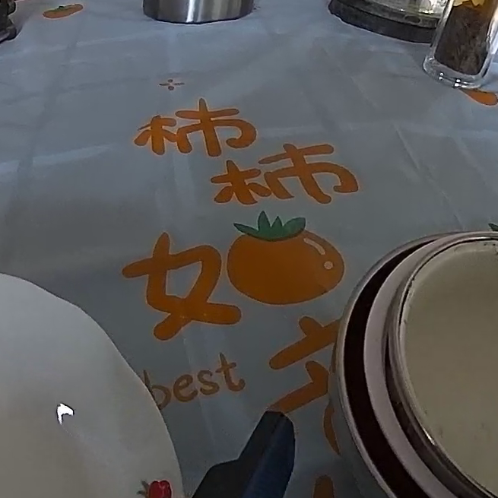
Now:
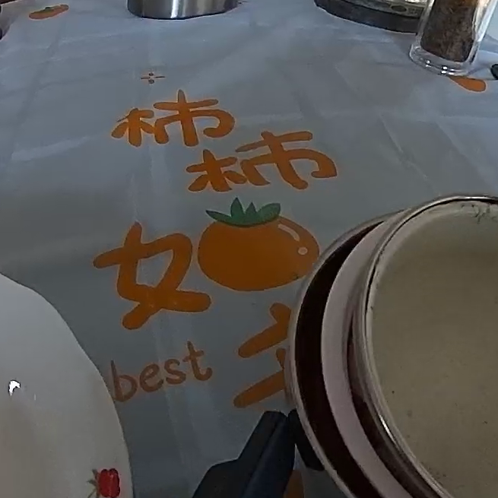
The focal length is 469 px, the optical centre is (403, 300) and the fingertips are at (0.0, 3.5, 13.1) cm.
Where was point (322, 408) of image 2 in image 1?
[370, 423]
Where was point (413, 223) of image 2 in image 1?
[439, 259]
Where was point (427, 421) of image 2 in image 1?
[457, 439]
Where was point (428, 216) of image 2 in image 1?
[452, 253]
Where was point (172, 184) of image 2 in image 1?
[197, 195]
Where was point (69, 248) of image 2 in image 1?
[96, 257]
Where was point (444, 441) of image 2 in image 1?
[473, 454]
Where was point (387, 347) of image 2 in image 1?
[419, 369]
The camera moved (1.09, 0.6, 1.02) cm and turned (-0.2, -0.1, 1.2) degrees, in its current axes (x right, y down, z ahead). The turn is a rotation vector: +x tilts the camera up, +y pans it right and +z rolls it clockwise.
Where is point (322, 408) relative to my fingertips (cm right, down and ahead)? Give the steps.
Same point in image 1: (370, 423)
Lens distortion: small
Without the rotation = (370, 423) rotated by (0.2, 0.1, -1.2) degrees = (373, 422)
Shift in x = 373 - 322 = 51 px
Pixels from centre = 373 - 403 = -30 px
Depth = (focal length * move right - pixels from centre * move ahead) / shift = (469 * 1.09 - (-30) * 1.02) / 51 = (511.21 - (-30.6)) / 51 = 541.81 / 51 = 10.6 cm
Right of the camera = (x - centre x) * depth / focal length = (322 - 403) * 10.6 / 469 = -1.8 cm
Down from the camera = (y - centre y) * depth / focal length = (408 - 300) * 10.6 / 469 = 2.4 cm
Offset = (right, down, depth) - fingertips = (-1.8, 2.4, 10.6) - (0.0, 3.5, 13.1) = (-1.8, -1.1, -2.5) cm
Is that point where the fingertips would close? maybe
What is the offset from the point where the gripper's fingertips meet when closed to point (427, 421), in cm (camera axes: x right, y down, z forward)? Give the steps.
Same point in image 1: (457, 439)
Lens distortion: small
Without the rotation = (457, 439) rotated by (0.2, 0.1, -1.2) degrees = (461, 436)
Shift in x = 461 - 427 = 34 px
Pixels from centre = 461 - 403 = 58 px
Depth = (focal length * move right - pixels from centre * move ahead) / shift = (469 * 1.09 - 58 * 1.02) / 34 = (511.21 - 59.16) / 34 = 452.05 / 34 = 13.3 cm
Right of the camera = (x - centre x) * depth / focal length = (427 - 403) * 13.3 / 469 = 0.7 cm
Down from the camera = (y - centre y) * depth / focal length = (421 - 300) * 13.3 / 469 = 3.4 cm
Offset = (right, down, depth) - fingertips = (0.7, 3.4, 13.3) - (0.0, 3.5, 13.1) = (0.7, -0.1, 0.2) cm
Is that point where the fingertips would close? yes
